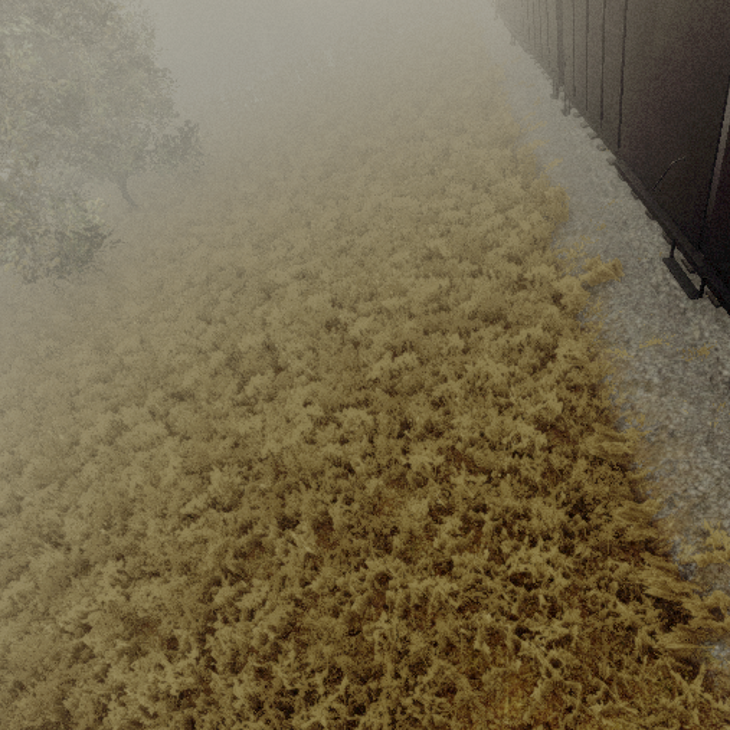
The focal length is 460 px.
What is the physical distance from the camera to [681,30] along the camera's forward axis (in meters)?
6.15

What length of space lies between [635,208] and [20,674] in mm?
14078

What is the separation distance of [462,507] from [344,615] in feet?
7.16

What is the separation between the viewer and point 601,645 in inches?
197

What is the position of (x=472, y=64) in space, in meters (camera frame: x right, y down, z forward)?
(5.98, -16.55, 26.12)

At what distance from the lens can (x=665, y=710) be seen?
176 inches

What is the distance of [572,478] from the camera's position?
615 centimetres

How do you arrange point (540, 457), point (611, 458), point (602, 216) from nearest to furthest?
point (611, 458), point (540, 457), point (602, 216)

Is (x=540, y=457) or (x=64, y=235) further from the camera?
(x=64, y=235)

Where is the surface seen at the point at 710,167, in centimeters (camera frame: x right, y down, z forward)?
(438, -248, 590)

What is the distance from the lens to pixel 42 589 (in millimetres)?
7465

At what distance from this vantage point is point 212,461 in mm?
8882

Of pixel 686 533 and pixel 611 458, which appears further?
pixel 611 458

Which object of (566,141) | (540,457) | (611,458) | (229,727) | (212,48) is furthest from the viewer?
(212,48)

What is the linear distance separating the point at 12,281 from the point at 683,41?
27.2 meters

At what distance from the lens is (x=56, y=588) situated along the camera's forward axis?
7687mm

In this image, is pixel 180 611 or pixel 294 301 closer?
pixel 180 611

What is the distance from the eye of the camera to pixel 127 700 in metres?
5.96

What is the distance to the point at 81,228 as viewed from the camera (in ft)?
57.0

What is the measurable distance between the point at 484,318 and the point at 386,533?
5193mm

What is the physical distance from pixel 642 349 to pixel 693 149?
288 cm

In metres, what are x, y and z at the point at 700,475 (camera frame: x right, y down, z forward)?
(4.19, 1.39, 5.65)
